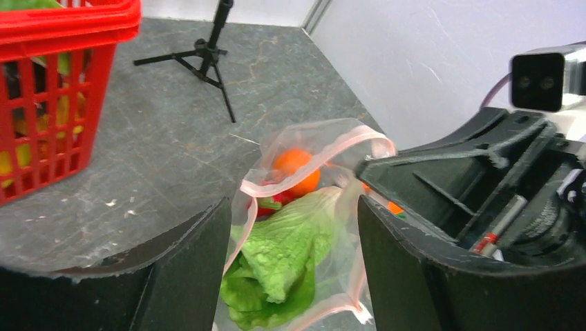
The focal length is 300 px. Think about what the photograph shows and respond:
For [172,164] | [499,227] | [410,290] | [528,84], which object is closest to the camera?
[410,290]

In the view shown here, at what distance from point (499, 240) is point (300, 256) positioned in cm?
14.2

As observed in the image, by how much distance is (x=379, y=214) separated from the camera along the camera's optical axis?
11.6 cm

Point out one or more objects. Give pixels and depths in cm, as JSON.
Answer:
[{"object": "zipper", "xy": [318, 161], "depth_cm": 18.8}, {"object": "bag", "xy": [305, 228], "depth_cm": 26.2}]

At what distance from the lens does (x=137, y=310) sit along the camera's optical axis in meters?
0.062

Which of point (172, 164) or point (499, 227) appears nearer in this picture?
point (499, 227)

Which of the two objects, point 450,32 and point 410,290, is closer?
point 410,290

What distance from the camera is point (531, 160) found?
0.627 ft

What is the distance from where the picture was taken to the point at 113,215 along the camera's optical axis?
0.354 meters

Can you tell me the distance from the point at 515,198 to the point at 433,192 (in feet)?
0.158

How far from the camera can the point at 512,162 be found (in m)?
0.194

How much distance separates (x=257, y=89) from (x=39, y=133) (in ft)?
1.301

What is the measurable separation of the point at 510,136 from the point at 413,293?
0.158 metres

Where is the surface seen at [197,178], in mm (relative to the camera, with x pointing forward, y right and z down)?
(433, -145, 18)

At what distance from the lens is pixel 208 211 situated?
0.121 metres

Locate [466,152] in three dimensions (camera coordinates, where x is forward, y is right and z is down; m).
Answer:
(0.188, 0.107, -0.009)

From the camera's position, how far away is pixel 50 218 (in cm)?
32.2

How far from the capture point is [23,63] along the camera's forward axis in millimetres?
190
